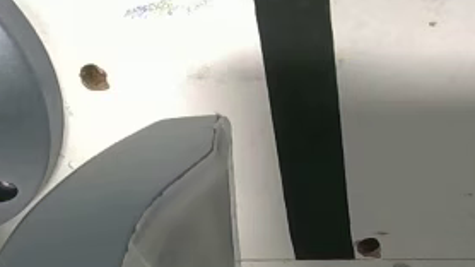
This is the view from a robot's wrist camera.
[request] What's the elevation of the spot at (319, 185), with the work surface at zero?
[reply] 0.0 inches
